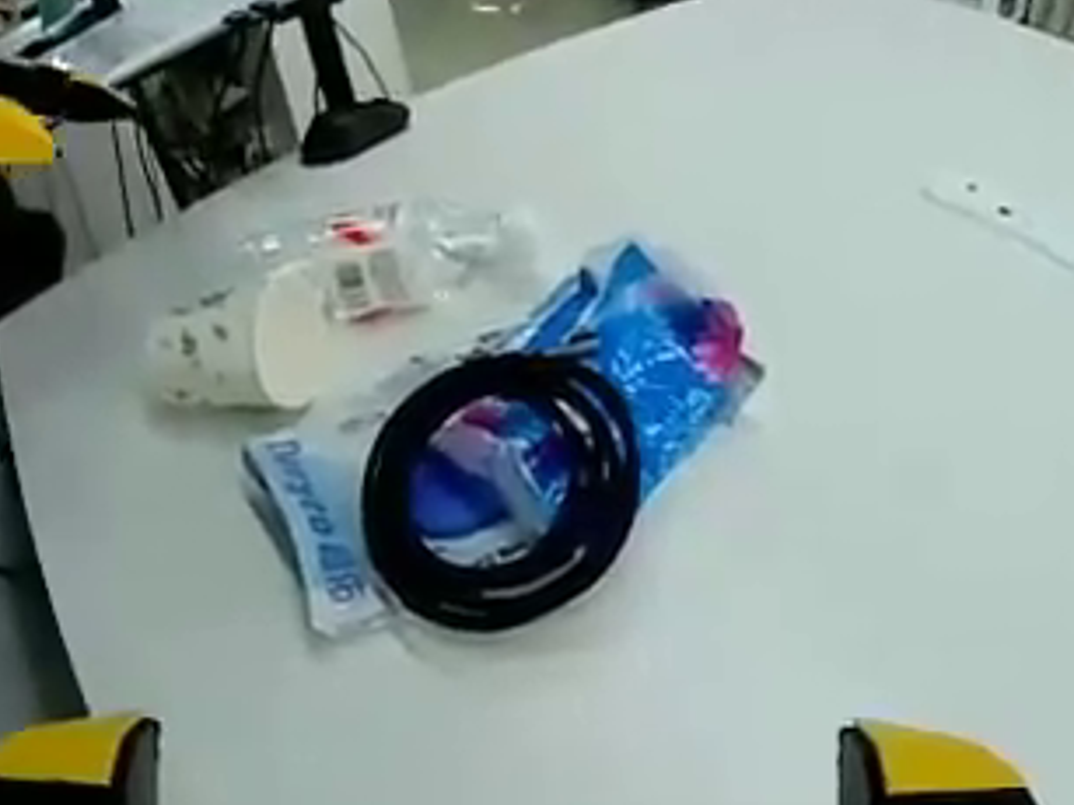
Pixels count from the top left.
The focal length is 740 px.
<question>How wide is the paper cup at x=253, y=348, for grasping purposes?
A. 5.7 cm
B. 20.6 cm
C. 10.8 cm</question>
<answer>A</answer>
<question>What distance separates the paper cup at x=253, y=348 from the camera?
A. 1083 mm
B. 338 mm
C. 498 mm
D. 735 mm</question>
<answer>B</answer>
